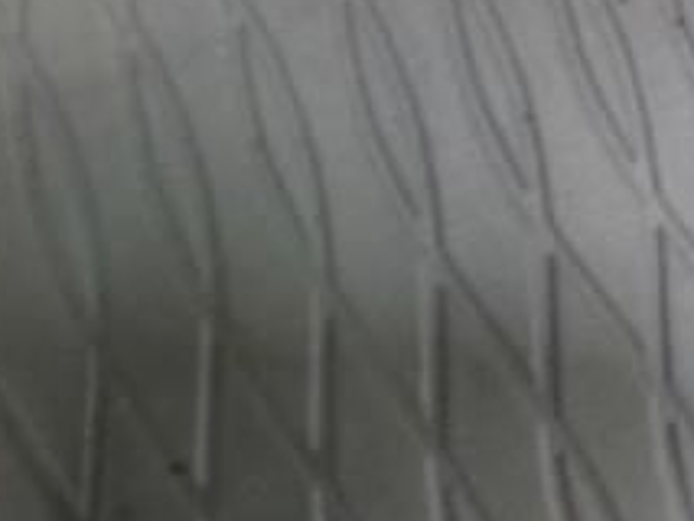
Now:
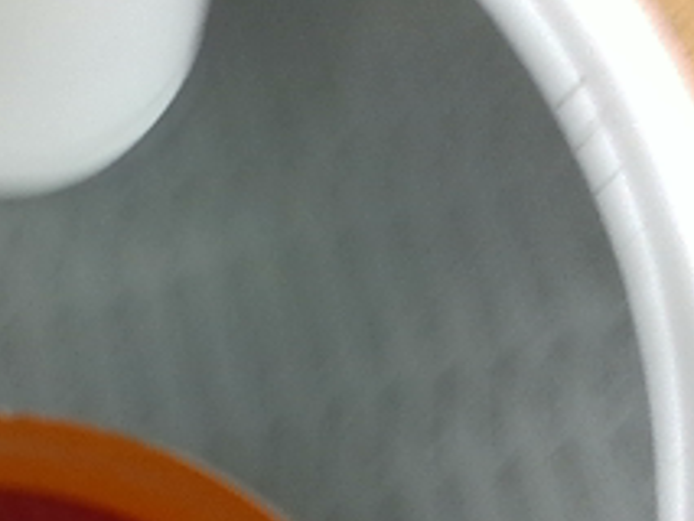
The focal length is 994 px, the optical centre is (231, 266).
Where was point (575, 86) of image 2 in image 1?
out of view
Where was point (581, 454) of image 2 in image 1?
out of view
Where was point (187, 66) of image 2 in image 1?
out of view
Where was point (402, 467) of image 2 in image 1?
[575, 411]
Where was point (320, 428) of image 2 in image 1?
[420, 337]
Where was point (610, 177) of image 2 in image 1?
out of view
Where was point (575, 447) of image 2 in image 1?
out of view
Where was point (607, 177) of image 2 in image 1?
out of view
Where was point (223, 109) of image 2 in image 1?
out of view
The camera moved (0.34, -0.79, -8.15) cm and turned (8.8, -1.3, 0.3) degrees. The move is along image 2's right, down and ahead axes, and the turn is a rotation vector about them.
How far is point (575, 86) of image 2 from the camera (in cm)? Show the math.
In image 1: out of view, so can't triangulate
Depth by eye ≈ 17.9 cm
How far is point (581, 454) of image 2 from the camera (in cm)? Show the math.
In image 1: out of view, so can't triangulate
Depth by eye ≈ 16.5 cm
